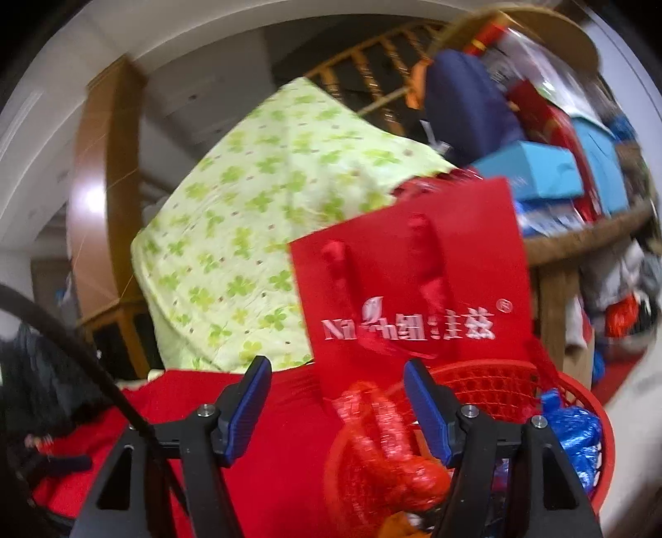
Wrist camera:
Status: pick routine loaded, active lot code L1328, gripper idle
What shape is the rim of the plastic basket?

Its rim is rounded.

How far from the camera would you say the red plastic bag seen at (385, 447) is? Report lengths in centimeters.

18.5 centimetres

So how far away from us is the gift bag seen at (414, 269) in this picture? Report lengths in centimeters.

27.8 centimetres

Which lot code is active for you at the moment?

L1328

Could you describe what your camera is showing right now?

I see a cluttered indoor space, with a red shopping bag standing by a red plastic basket that holds plastic bags. Behind them is a pale green cloth with a leaf pattern, and to the right is a wooden surface piled with assorted items. My two gripper fingers, with blue pads, are at the bottom of the view.

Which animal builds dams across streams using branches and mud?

The beaver.

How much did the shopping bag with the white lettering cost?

Can't tell from the photo.

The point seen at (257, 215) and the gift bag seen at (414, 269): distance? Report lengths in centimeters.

94.4 centimetres

